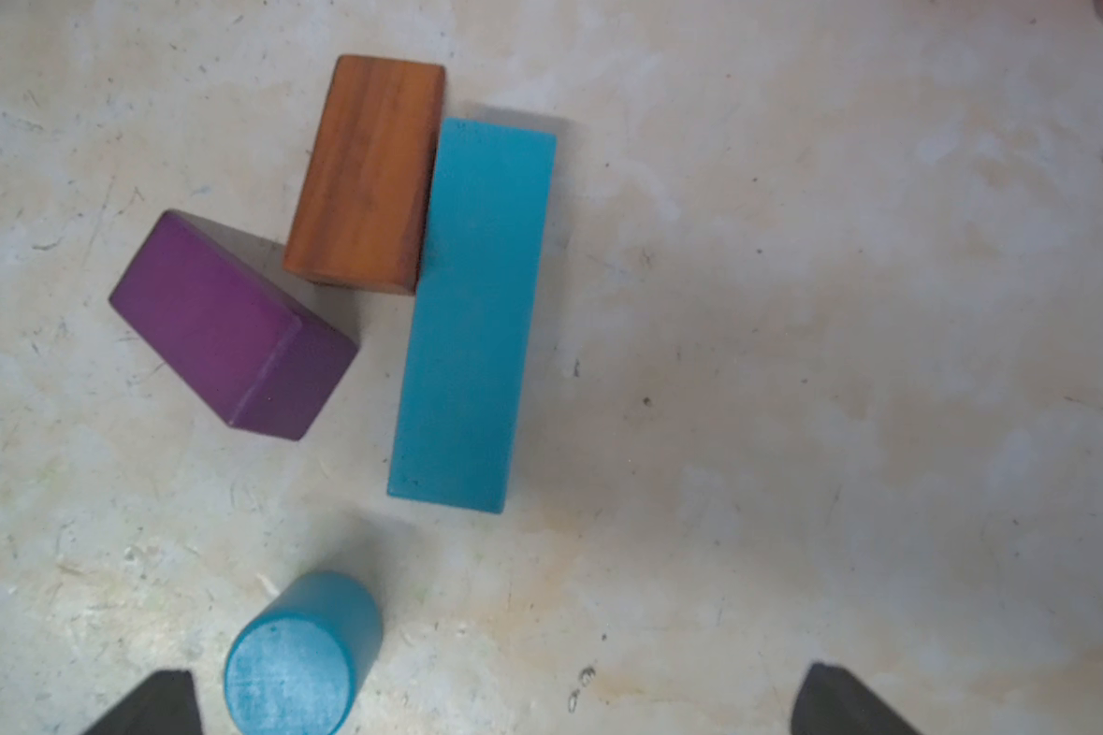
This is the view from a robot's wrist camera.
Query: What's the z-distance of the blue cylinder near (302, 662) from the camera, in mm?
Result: 137 millimetres
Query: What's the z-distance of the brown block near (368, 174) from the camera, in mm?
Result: 156 millimetres
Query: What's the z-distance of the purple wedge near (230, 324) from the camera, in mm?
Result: 152 millimetres
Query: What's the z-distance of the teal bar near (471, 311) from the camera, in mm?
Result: 156 millimetres
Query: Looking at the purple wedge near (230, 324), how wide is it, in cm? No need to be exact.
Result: 3 centimetres
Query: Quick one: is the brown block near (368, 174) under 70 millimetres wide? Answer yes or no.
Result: yes
